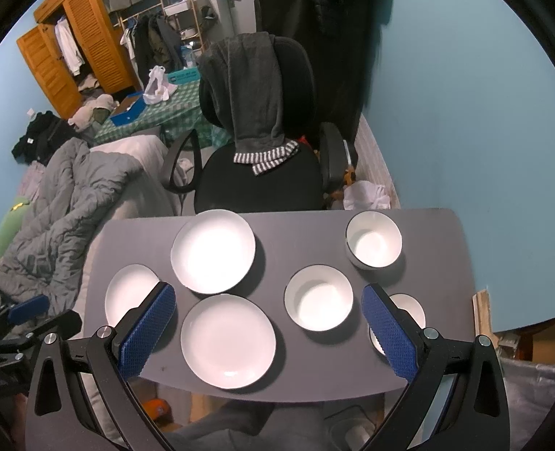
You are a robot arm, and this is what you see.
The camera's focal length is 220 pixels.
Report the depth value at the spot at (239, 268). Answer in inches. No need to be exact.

16 in

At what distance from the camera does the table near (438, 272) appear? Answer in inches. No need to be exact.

15 in

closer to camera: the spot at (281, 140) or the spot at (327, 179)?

the spot at (327, 179)

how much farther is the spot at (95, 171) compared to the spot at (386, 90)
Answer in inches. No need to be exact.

6 in

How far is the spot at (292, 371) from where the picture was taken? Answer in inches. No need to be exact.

13 in

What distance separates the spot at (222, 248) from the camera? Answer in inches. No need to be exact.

17 in

